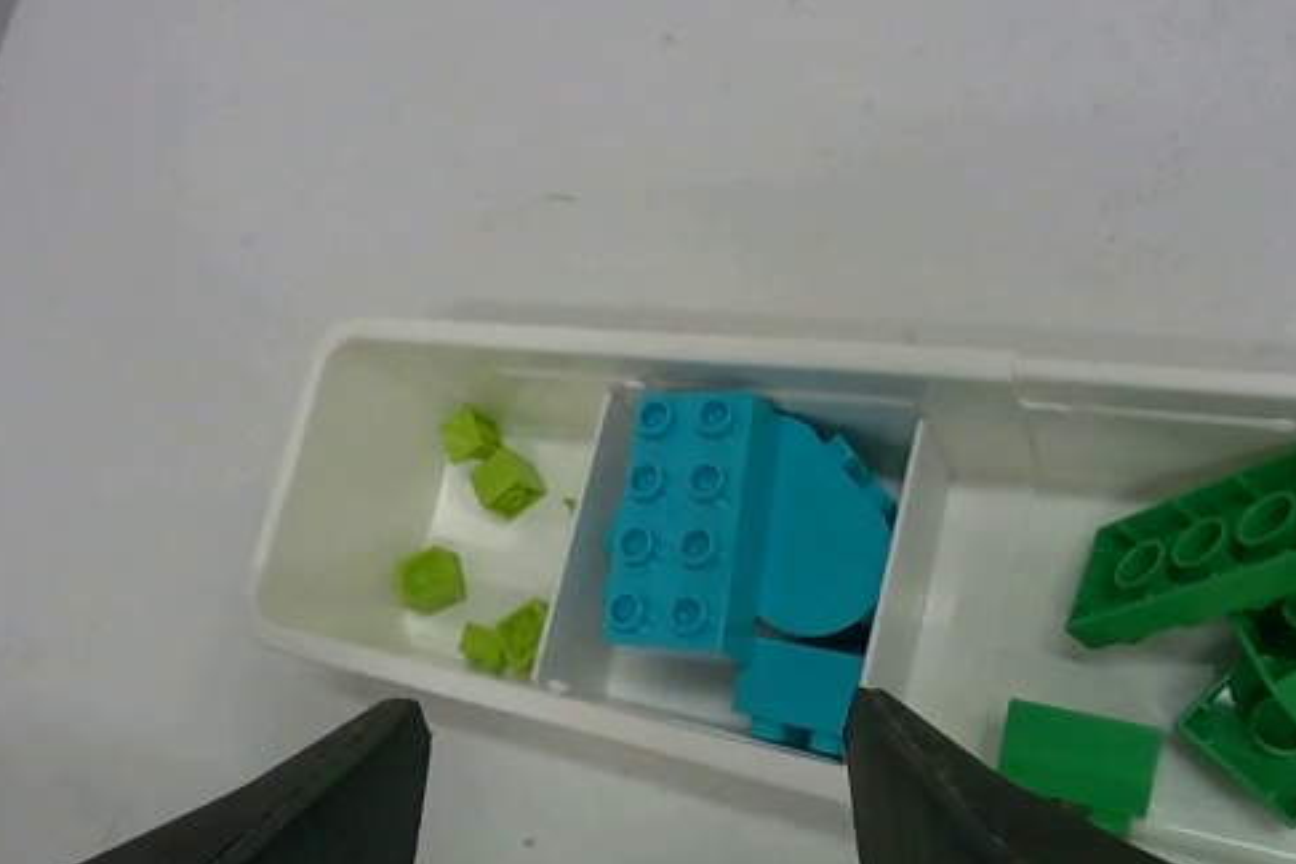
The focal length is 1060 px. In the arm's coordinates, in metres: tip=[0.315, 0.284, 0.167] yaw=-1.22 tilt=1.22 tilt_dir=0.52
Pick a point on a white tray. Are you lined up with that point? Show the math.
White tray: pixel (617, 345)
Spot straight below the gripper: (811, 779)
Gap right in the image ≈ -0.042 m
Gap up in the image ≈ 0.109 m
Image right, in the arm's axes = (cos(yaw), sin(yaw)) = (cos(-1.22), sin(-1.22)) = (0.344, -0.939)
Image up, in the arm's axes = (-sin(yaw), cos(yaw)) = (0.939, 0.344)
Move = gap right × image right + gap up × image up = -0.042 × (0.344, -0.939) + 0.109 × (0.939, 0.344) = (0.088, 0.077) m
Target = tip + move = (0.315, 0.284) + (0.088, 0.077) = (0.403, 0.361) m
Distance to move = √(0.088² + 0.077²) = 0.117 m
Lined up (within 0.02 m)? 0.117 ≥ 0.02, so no
